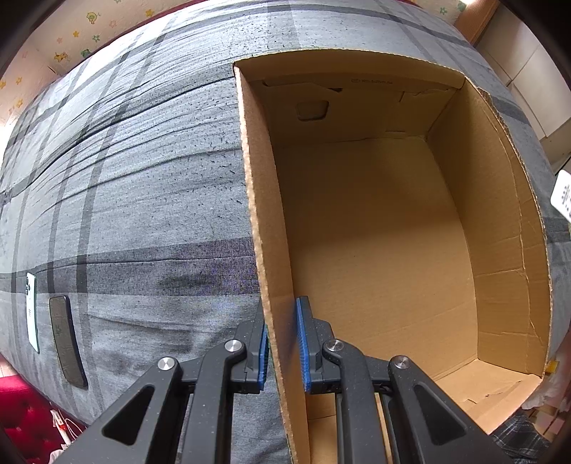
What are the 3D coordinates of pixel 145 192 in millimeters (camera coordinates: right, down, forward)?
(-168, -66, 227)

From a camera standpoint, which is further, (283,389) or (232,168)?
(232,168)

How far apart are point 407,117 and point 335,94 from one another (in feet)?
0.31

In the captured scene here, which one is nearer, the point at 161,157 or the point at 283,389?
the point at 283,389

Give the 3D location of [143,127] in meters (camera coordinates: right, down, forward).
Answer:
(-0.211, -0.181, 0.252)

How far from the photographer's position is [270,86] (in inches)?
5.32

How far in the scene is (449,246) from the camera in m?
0.19

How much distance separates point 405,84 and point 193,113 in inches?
10.17

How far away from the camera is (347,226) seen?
7.76 inches

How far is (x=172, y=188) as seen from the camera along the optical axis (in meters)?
0.22

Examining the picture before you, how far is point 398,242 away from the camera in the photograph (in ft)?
0.62

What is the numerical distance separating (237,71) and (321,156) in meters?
0.12

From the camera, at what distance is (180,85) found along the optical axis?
263 mm

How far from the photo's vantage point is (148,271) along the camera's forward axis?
207 mm

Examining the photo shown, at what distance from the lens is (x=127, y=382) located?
17.8cm

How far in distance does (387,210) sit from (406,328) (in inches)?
4.61

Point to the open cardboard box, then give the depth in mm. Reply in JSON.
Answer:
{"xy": [374, 231], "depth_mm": 194}

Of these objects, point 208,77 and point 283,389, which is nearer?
point 283,389
